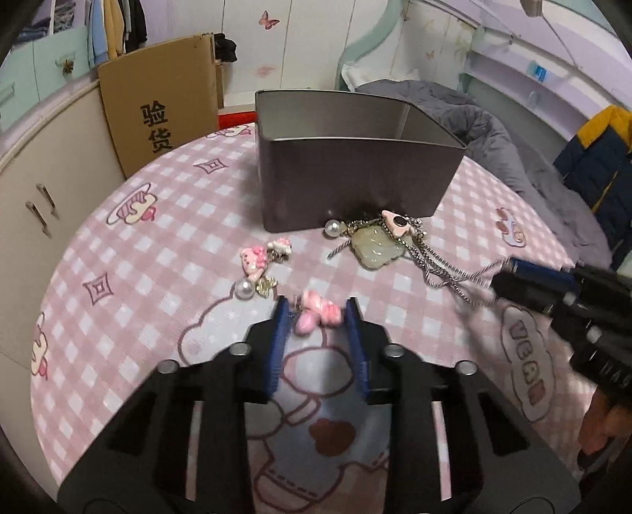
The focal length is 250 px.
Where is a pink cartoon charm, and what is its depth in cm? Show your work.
Position in the image: (253, 257)
Endpoints: (252, 247), (257, 280)
Size in the image = √((257 − 252)² + (280 − 247)²) = 33 px
Physical size ≈ 1.9 cm
Depth = focal length × physical size ÷ size in the image = 250 × 1.9 ÷ 33 = 14.4 cm
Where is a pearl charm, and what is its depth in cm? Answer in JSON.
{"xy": [244, 288], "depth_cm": 13.1}
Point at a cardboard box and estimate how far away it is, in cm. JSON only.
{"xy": [158, 91], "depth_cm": 60.4}
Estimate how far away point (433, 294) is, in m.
0.143
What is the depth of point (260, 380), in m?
0.067
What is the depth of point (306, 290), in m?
0.136
